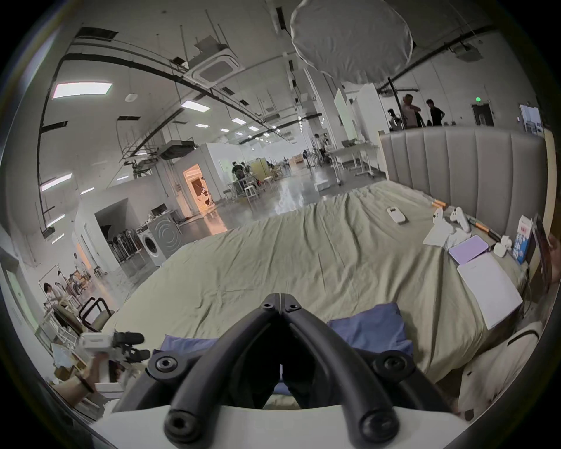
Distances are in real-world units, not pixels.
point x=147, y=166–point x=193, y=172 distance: 2.49 meters
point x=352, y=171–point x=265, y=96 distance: 6.45 meters
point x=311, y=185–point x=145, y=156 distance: 7.35 meters
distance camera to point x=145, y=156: 5.48 meters
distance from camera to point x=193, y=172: 7.16 meters
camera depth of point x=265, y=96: 6.90 meters
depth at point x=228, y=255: 0.88 meters
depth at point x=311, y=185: 4.25 meters
